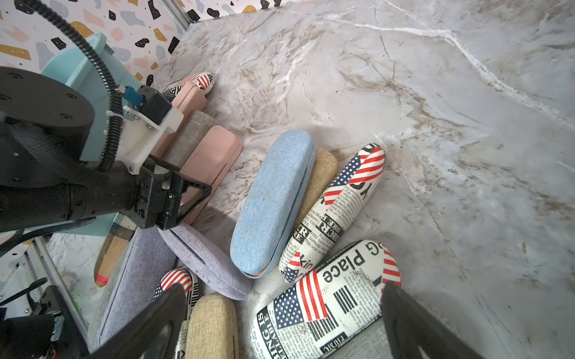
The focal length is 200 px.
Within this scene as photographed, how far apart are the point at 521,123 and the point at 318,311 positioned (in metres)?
0.270

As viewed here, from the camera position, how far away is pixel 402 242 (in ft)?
0.683

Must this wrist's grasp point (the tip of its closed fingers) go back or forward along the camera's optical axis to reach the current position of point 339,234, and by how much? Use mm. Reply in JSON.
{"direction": "forward", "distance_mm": 103}

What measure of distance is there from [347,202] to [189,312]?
0.227 m

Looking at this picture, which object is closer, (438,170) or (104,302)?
(438,170)

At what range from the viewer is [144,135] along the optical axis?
0.760 ft

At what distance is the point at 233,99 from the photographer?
16.21 inches

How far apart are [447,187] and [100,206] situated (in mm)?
355

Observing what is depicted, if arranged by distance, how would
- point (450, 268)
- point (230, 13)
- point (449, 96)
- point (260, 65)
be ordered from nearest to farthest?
point (450, 268) → point (449, 96) → point (260, 65) → point (230, 13)

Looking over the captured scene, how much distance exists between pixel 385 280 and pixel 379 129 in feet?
0.562

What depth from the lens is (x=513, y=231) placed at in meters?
0.179

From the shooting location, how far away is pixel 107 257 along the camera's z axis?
1.072 feet

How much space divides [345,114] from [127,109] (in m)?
0.268

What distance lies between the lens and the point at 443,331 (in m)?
0.066

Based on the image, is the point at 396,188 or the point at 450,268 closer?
the point at 450,268

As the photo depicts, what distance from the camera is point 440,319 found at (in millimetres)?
176

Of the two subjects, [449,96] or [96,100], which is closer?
[449,96]

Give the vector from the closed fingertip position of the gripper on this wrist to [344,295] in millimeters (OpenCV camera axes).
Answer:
(55, 49, 88)

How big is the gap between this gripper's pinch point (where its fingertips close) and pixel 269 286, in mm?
166

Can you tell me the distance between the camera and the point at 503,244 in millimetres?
178

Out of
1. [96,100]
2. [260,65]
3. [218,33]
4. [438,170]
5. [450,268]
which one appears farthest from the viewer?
[218,33]

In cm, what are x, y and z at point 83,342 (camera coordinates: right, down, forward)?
(-31.9, 24.6, 32.2)

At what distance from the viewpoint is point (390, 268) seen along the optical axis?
181 millimetres

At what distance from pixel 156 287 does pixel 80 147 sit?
0.200 meters

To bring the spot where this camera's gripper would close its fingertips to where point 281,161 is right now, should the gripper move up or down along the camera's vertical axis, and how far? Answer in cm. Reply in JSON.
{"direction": "up", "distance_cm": 6.7}

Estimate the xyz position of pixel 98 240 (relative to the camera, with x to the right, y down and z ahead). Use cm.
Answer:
(-37.7, 11.9, 41.2)

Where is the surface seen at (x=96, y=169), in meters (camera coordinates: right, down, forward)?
(-0.181, -0.008, 0.196)
